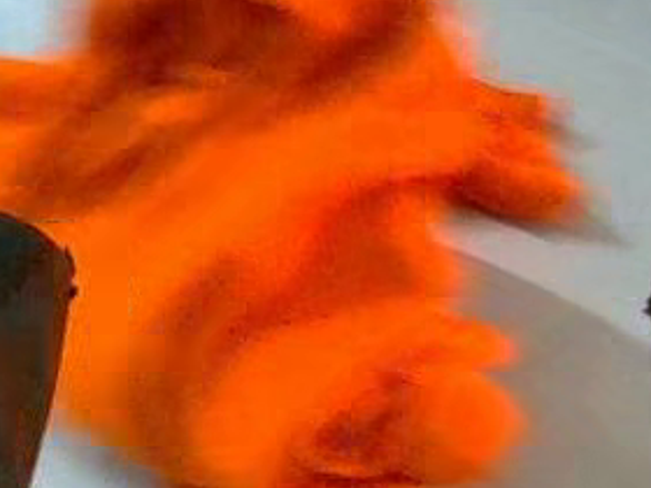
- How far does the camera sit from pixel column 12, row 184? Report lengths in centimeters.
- ~26.4 cm
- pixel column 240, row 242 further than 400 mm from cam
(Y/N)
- N
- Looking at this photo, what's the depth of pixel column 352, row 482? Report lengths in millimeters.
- ~186 mm
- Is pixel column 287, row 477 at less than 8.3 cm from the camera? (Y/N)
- N
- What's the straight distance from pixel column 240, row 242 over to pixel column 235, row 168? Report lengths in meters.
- ~0.031 m
